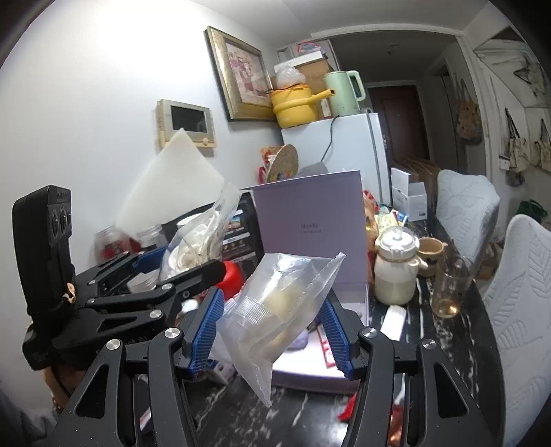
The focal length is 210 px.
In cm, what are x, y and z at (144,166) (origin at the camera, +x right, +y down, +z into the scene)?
(-32.7, -17.5, 45.8)

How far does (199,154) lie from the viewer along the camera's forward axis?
0.60 meters

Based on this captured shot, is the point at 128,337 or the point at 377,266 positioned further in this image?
the point at 377,266

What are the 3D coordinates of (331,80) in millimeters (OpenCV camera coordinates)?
(296, -755, 806)

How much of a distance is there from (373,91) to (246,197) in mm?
3755

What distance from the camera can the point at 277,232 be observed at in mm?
445

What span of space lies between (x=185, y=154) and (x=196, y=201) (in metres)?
0.14

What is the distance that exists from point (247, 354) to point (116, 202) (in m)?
0.47

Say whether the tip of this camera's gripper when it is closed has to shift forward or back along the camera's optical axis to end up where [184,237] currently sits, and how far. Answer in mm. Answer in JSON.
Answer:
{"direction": "forward", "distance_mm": 58}

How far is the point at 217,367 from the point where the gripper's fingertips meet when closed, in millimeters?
268

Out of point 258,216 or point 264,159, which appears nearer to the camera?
point 258,216

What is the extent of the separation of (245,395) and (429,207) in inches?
37.34

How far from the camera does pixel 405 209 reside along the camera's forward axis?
721 mm

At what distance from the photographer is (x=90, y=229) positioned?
1.097 ft

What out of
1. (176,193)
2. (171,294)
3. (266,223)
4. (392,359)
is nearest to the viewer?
(392,359)

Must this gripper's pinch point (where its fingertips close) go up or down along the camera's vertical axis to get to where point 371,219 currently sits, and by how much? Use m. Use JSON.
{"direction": "up", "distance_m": 0.065}

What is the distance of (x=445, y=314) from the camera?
0.971 ft

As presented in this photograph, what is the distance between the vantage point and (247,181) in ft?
2.89

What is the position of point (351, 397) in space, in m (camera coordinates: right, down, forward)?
(0.124, 0.251, 0.239)

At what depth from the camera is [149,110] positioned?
0.45 meters

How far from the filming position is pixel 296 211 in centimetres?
41.5

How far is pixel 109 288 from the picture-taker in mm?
136

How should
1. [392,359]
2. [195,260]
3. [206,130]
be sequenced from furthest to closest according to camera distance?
1. [206,130]
2. [195,260]
3. [392,359]

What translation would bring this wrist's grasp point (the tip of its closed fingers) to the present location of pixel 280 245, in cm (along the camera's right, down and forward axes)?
(1.8, -1.4, 32.2)

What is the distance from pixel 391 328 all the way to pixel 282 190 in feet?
1.12

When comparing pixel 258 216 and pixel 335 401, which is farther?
pixel 258 216

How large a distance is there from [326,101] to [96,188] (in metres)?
1.17
